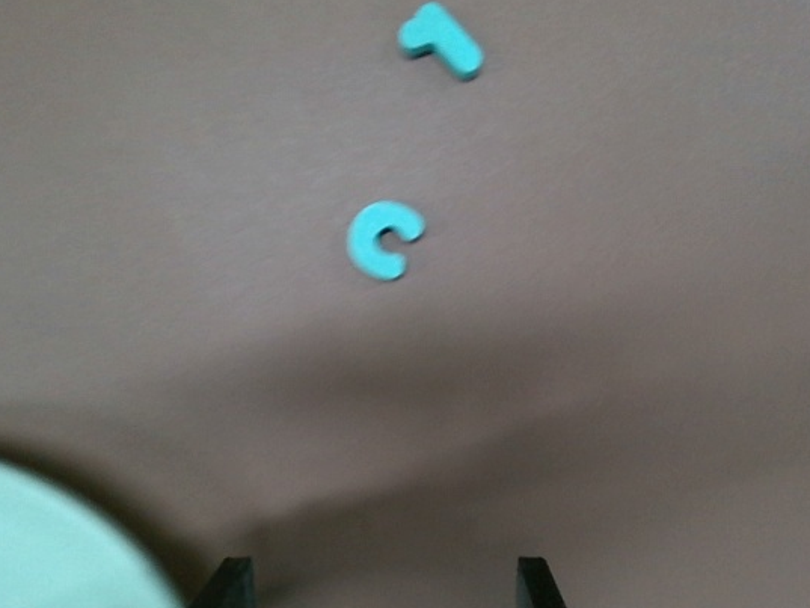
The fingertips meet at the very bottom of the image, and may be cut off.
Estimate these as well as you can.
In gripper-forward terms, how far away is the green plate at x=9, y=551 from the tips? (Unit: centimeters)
Depth-wise, along the approach, the green plate at x=9, y=551 lies in front of the fingers by 3.3 centimeters.
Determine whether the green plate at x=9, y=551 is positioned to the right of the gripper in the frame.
Nope.
